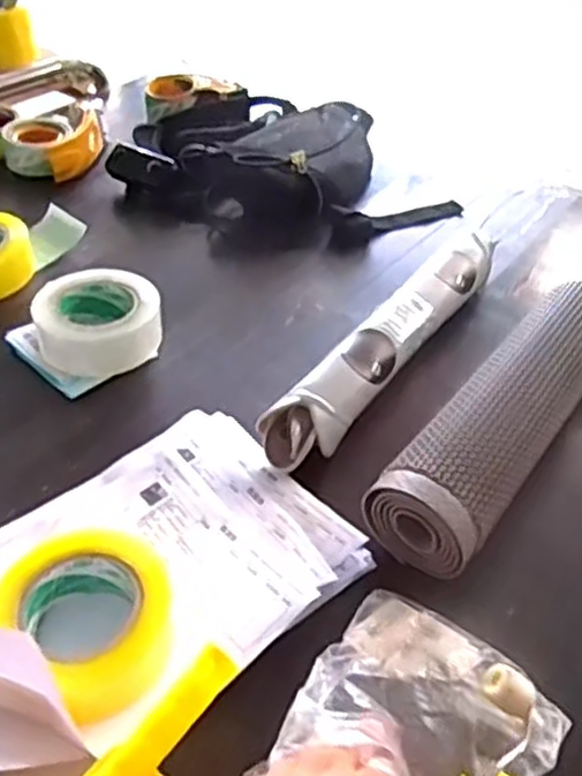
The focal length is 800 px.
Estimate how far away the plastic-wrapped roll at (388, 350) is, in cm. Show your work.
Opposite edges: (267, 458), (495, 244)
Real size ≈ 32.0 cm
Apparent size = √((495 - 267)² + (458 - 244)²) = 313 px
Distance from the camera = focal length · real size / apparent size = 800 · 32.0 / 313 = 81.8 cm
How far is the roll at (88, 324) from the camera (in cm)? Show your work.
Opposite edges: (31, 320), (161, 320)
Real size ≈ 13.1 cm
Apparent size = 161 - 31 = 130 px
Distance from the camera = focal length · real size / apparent size = 800 · 13.1 / 130 = 80.6 cm
